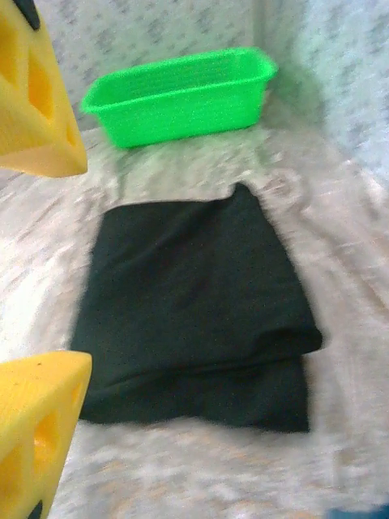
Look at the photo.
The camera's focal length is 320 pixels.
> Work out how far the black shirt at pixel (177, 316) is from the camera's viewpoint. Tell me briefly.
282 mm or so.
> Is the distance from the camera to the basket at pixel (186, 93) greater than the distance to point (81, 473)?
Yes
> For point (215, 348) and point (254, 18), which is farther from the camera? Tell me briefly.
Point (254, 18) sits farther back.
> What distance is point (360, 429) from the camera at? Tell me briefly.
It's roughly 231 mm from the lens.
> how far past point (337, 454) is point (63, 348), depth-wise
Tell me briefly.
Around 101 mm deeper.
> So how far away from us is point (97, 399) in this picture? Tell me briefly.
Maybe 250 mm.
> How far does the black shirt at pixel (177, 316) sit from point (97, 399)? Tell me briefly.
It's about 92 mm.
